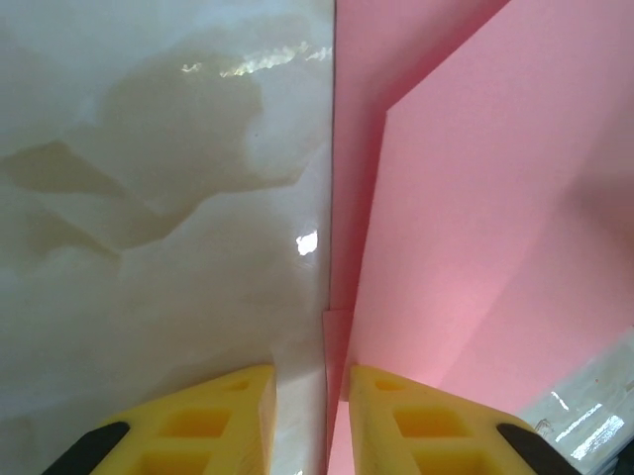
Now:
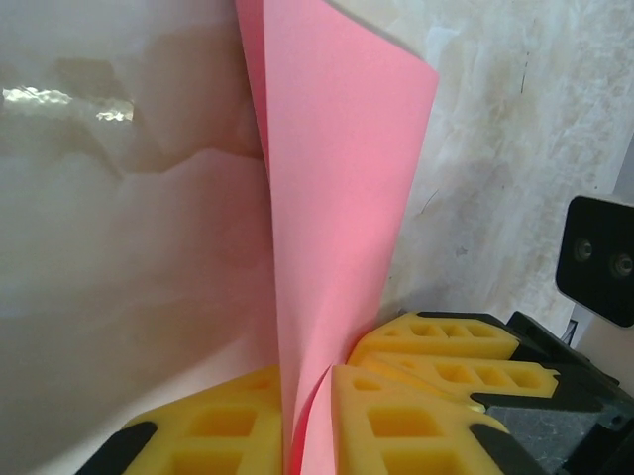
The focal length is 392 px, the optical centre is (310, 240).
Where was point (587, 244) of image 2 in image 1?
out of view
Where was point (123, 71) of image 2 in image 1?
[79, 145]
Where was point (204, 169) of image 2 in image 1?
[214, 218]
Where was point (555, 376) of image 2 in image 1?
out of view
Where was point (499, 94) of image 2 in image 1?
out of view
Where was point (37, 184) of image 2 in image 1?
[29, 287]
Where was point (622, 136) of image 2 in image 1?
out of view
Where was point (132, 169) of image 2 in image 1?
[126, 244]
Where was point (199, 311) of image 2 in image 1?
[248, 357]
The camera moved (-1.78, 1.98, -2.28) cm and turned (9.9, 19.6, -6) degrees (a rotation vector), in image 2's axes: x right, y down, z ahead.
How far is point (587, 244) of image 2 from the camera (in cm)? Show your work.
Same point in image 1: out of view, so can't triangulate
Depth ≈ 14.2 cm
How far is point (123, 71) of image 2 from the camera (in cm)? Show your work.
Same point in image 1: (79, 145)
Lens distortion: small
Without the rotation = (79, 145) rotated by (-9.9, -19.6, 6) degrees = (-130, 158)
Disparity in x = -130 − 123 = -253 px
Pixels from centre = -130 − 310 = -440 px
Depth = (focal length × move right − pixels from centre × move ahead) / disparity = (392 × (-1.78) − (-440) × (-2.28)) / (-253) = (-697.76 − 1003.2) / (-253) = -1700.96 / (-253) = 6.7 cm
